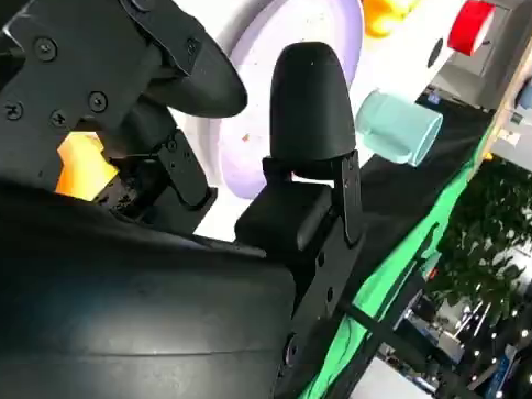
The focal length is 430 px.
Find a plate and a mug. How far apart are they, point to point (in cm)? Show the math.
Plate: at (259, 71), depth: about 33.2 cm
Mug: at (398, 129), depth: about 56.1 cm
Offset in the image plane: about 15.8 cm
Depth offset = 56.1 - 33.2 = 22.9 cm
Straight-line distance = sqrt(offset in the image plane^2 + depth offset^2) = sqrt(15.8^2 + 22.9^2) = 27.8 cm
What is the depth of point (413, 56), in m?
0.67
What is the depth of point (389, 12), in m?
0.42
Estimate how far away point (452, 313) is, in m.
4.37
